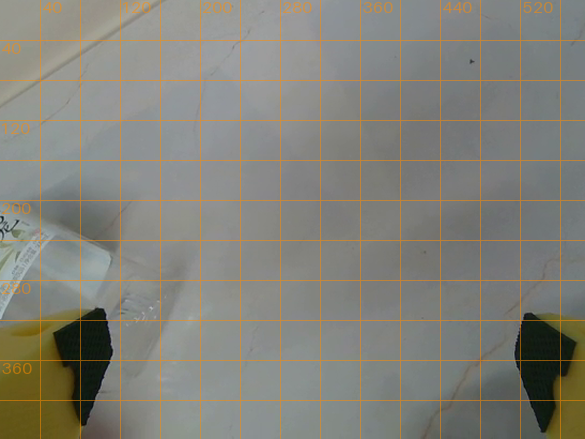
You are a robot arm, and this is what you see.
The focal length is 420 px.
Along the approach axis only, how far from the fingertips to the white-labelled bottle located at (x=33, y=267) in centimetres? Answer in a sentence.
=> The white-labelled bottle located at (x=33, y=267) is 12.6 cm ahead.
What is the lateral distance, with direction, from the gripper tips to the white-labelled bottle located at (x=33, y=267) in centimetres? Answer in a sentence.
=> My estimate is 16.3 cm to the left.
